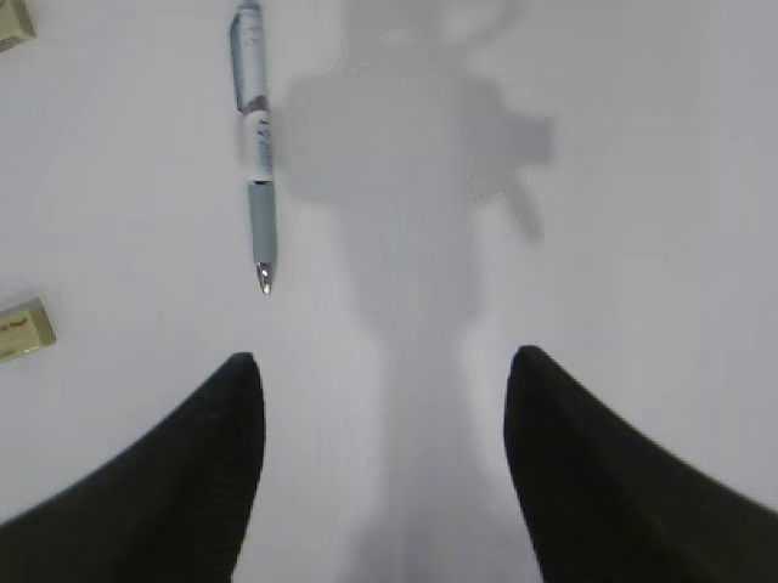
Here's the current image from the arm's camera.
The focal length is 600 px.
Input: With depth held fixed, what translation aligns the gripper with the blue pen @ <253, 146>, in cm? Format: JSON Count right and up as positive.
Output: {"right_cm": -5.9, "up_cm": 1.0}
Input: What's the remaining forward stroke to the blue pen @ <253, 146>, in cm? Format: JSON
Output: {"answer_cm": 18.1}
